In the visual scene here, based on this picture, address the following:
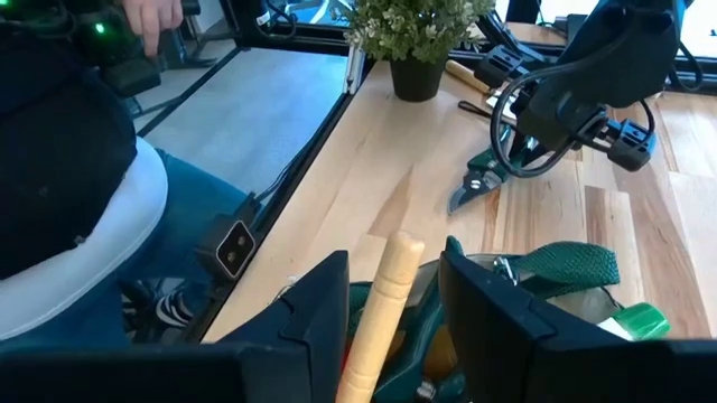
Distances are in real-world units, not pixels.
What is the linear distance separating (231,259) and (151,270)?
0.40 meters

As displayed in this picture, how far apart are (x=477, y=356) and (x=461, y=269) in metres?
0.02

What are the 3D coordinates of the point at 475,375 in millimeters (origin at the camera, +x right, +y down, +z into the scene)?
(24, 39, 80)

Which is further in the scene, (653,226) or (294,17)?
(294,17)

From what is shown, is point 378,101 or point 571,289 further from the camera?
point 378,101

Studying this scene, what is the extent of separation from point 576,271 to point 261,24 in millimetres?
676

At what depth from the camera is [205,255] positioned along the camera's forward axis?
1.042ft

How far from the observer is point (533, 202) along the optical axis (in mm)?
396

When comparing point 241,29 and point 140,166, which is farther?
point 241,29

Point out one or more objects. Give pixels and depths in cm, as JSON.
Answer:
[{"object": "wooden tool handle", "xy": [382, 302], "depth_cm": 14.5}]

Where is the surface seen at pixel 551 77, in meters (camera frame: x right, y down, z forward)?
(0.144, -0.096, 0.280)

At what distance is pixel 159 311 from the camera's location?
986mm

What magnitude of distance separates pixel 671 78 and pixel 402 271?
22.57 inches

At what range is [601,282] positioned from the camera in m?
0.17

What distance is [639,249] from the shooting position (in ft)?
1.14

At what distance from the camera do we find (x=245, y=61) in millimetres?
2433

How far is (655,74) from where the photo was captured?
0.25 meters

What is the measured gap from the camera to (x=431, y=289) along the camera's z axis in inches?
7.27
